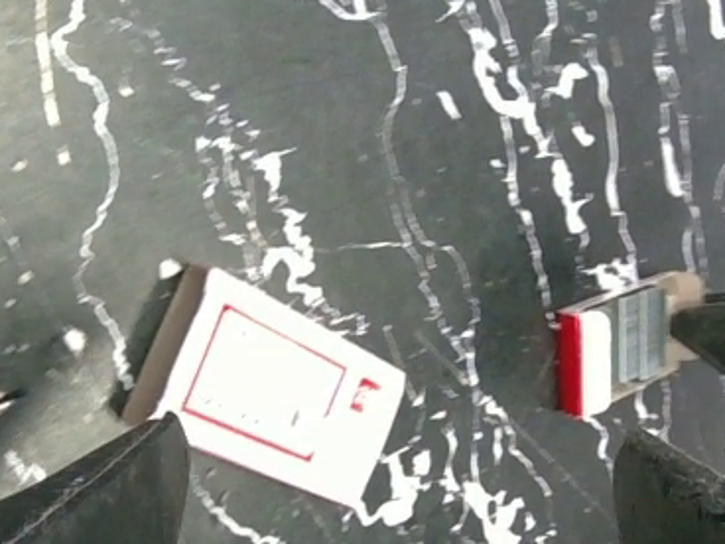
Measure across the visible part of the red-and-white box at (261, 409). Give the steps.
Real span ~ 3.9 cm
Endpoints: (239, 464), (300, 315)
Span in pixels = sqrt((300 - 239)**2 + (464 - 315)**2) = 161 px
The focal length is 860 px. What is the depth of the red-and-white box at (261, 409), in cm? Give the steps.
Distance = focal length * real span / span in pixels = 860 * 3.9 / 161 = 20.8 cm
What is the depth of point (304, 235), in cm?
22.1
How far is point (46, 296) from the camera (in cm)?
17.6
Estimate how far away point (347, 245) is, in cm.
23.1
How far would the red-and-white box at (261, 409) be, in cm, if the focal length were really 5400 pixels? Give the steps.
Distance = focal length * real span / span in pixels = 5400 * 3.9 / 161 = 130.8 cm
